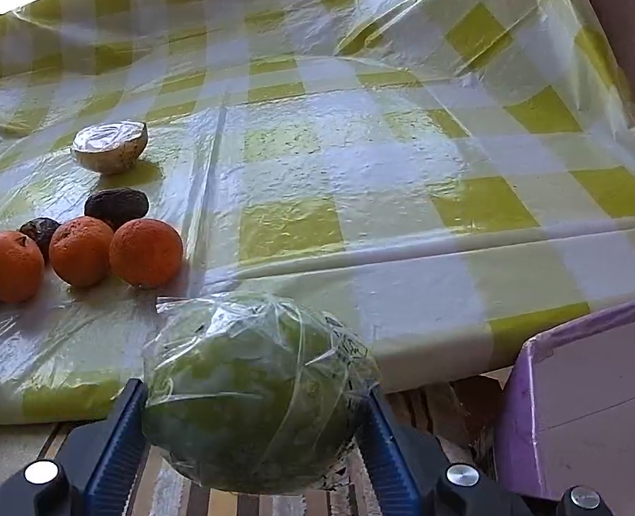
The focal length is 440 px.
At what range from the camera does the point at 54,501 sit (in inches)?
2.39

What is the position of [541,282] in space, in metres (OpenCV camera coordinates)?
(0.112, 0.010, 0.198)

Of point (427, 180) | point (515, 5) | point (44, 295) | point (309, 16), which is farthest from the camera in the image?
point (309, 16)

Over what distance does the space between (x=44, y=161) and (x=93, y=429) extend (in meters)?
0.405

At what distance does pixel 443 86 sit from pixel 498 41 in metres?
0.075

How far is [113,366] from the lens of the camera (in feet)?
0.603

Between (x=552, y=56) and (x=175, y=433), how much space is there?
15.94 inches

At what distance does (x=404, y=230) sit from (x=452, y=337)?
7.3 centimetres

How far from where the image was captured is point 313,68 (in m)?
0.468

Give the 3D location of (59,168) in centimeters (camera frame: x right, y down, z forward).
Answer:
(-24.6, -9.1, 36.3)

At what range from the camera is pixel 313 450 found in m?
0.096

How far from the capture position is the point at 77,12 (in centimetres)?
52.5

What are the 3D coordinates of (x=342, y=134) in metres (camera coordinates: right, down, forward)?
(0.021, -0.095, 0.327)

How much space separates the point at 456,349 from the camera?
18.1 cm

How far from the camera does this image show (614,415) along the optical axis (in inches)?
5.89

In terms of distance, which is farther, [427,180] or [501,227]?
[427,180]

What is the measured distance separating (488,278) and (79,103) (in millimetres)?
549

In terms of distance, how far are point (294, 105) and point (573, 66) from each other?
0.257m

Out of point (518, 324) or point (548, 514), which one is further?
point (518, 324)

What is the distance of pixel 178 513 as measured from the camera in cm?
13.3

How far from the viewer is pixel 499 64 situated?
364mm

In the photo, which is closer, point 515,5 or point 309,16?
point 515,5

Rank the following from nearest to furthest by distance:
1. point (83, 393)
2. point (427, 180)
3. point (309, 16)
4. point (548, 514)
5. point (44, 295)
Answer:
point (548, 514)
point (83, 393)
point (44, 295)
point (427, 180)
point (309, 16)
